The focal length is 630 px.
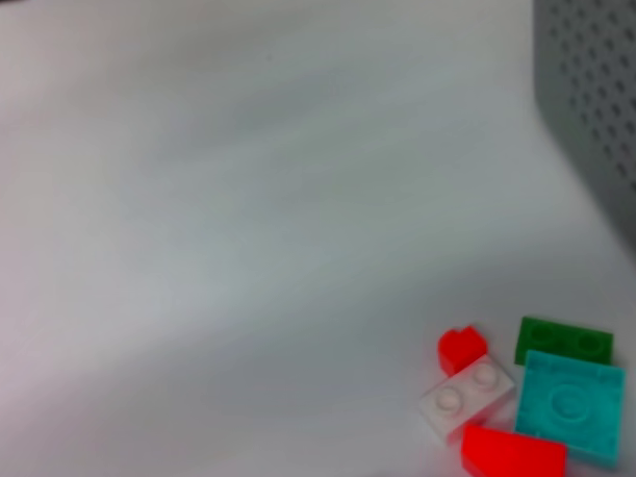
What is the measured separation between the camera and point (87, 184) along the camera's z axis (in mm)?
366

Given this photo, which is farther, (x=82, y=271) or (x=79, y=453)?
(x=82, y=271)

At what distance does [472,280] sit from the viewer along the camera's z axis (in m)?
0.27

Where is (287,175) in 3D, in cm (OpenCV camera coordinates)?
(-1.6, -3.3, 33.2)

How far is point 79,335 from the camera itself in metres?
0.30

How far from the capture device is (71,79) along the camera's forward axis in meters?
0.44

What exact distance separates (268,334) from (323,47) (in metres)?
0.21

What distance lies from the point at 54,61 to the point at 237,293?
0.28 m

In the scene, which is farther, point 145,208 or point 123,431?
point 145,208

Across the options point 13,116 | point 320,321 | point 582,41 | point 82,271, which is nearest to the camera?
point 582,41

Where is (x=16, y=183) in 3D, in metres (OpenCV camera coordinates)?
(-0.180, -0.033, 0.383)

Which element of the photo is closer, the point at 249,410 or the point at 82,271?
the point at 249,410

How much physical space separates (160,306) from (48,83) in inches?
9.33

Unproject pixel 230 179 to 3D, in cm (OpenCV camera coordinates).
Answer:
(-4.7, -3.2, 34.0)

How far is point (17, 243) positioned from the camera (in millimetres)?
348

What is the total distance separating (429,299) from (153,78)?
0.842 feet

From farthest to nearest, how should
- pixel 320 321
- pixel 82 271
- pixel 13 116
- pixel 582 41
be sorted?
pixel 13 116, pixel 82 271, pixel 320 321, pixel 582 41

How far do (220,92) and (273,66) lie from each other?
0.122 ft

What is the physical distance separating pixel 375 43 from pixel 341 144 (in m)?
0.09

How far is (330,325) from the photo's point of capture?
267mm

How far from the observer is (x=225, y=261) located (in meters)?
0.30

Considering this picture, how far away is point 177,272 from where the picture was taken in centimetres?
30.7

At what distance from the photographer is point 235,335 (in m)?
0.28
